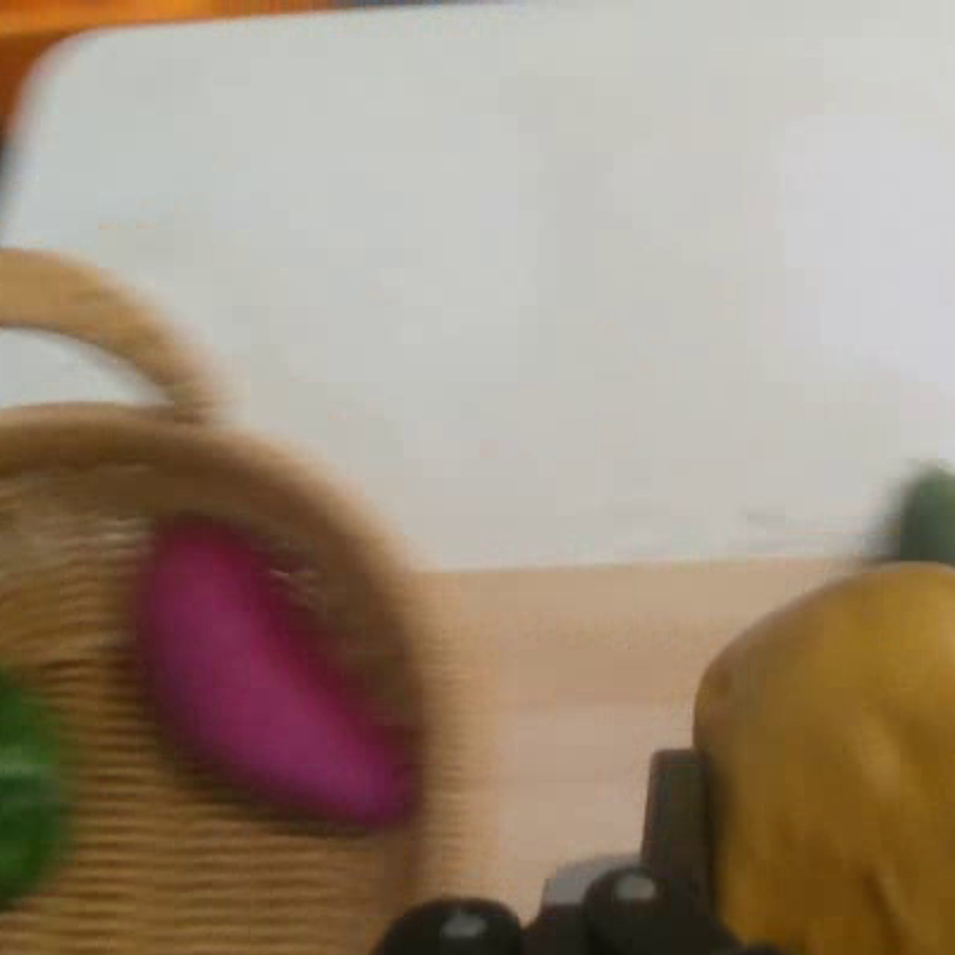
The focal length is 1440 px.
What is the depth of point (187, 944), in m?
0.418
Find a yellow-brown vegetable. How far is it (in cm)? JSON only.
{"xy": [889, 729], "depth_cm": 16.2}
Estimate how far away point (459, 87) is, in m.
0.535
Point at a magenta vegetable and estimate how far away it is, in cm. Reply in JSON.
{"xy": [242, 679], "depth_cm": 41.7}
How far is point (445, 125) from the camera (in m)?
0.529
